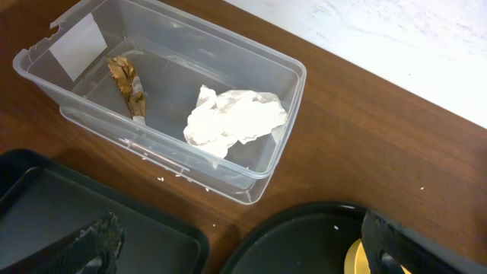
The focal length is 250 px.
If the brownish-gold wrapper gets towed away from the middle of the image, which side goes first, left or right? left
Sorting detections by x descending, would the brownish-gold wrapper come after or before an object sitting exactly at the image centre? after
